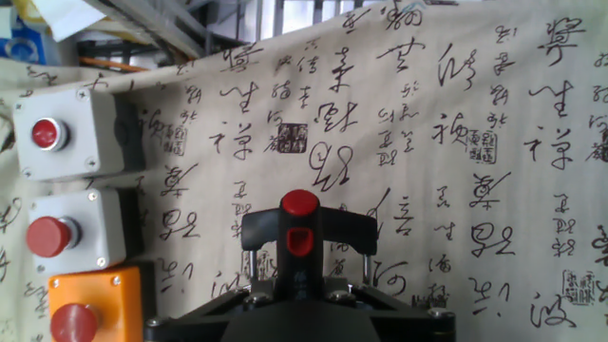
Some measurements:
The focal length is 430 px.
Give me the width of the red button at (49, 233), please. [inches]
About 1.3 in, judging by the image.
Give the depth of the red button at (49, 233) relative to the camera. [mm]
It's about 357 mm away.
